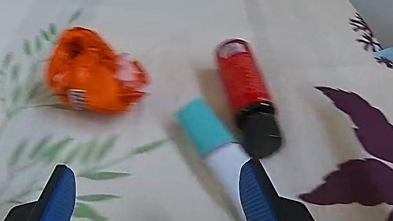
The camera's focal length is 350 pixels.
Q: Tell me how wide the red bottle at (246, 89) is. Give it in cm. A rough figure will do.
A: About 2 cm.
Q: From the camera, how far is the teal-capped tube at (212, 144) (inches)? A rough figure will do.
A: About 6 in.
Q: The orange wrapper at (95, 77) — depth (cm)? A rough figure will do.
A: About 18 cm.
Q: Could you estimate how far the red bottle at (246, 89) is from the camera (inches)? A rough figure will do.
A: About 7 in.
